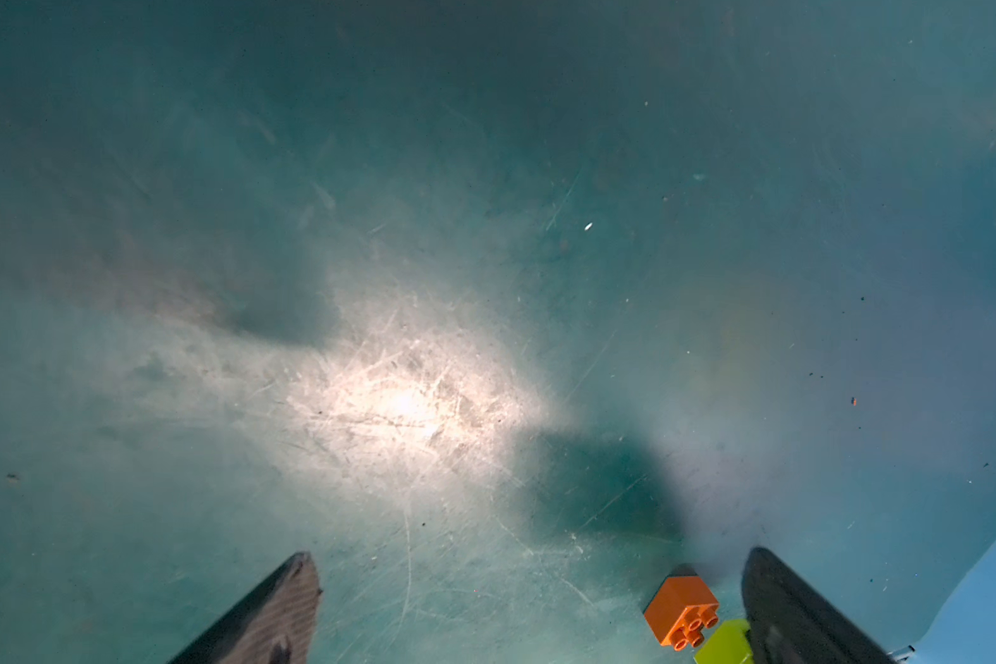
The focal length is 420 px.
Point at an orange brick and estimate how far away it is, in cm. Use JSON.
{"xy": [680, 618], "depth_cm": 25.3}
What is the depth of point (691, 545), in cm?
25.4
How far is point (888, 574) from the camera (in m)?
0.427
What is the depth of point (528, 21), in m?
0.110
